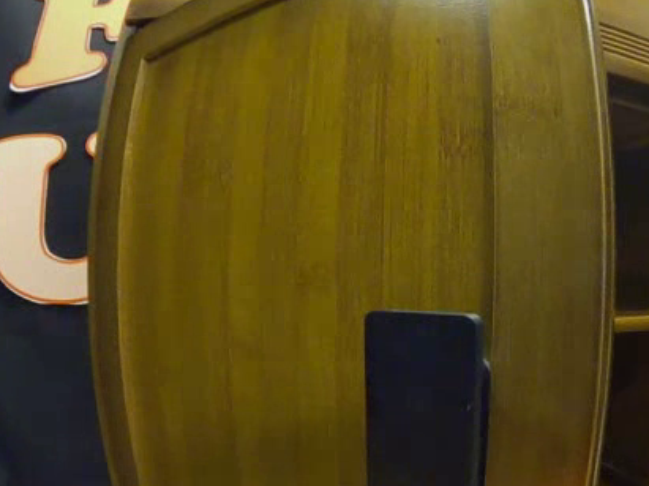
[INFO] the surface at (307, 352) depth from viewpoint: 8 inches
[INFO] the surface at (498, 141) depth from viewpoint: 6 inches
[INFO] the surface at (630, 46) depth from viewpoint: 13 inches
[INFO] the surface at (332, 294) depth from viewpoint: 7 inches
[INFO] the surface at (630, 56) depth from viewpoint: 13 inches
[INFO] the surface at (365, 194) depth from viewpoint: 7 inches
